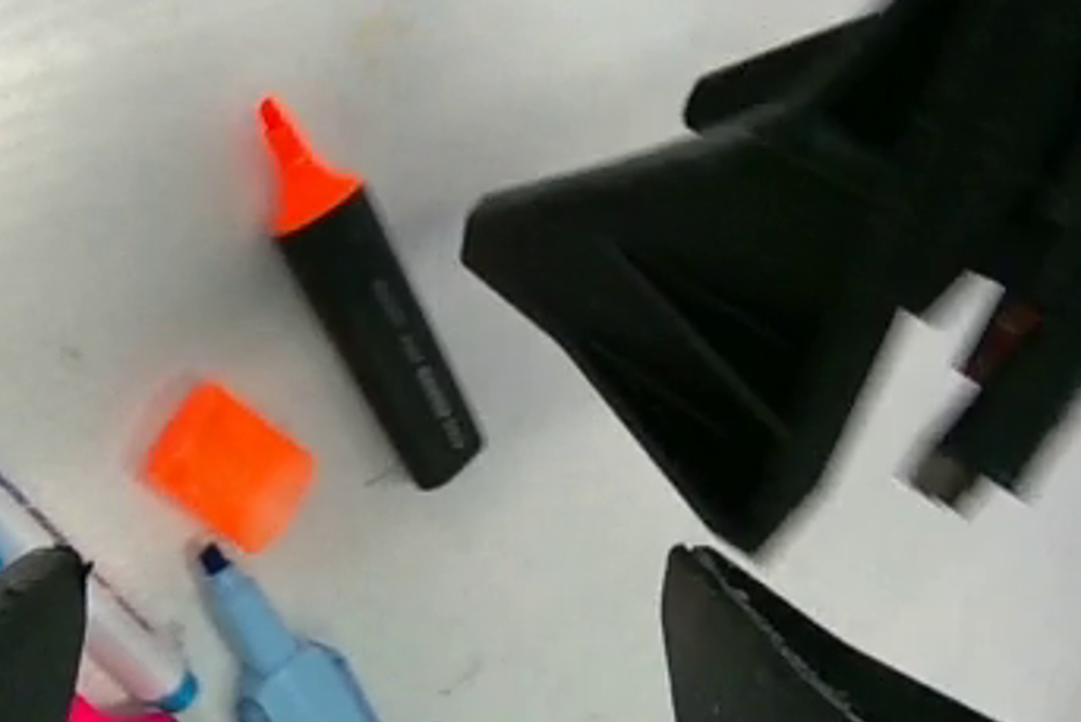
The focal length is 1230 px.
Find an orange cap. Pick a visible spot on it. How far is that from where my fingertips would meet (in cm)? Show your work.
Where the fingertips would meet: at (389, 569), depth ~ 14.8 cm
Orange cap: at (225, 465), depth ~ 27.0 cm
Ahead = object depth - fingertip depth = 27.0 - 14.8 = 12.2 cm
Right of the fingertips ~ -4.3 cm
Down from the fingertips ~ -0.3 cm
Distance = sqrt(ahead**2 + right**2 + down**2) = sqrt(12.2**2 + (-4.3)**2 + (-0.3)**2) = 12.9 cm
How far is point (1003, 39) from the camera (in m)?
0.12
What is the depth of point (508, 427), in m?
0.33
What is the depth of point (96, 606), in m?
0.26
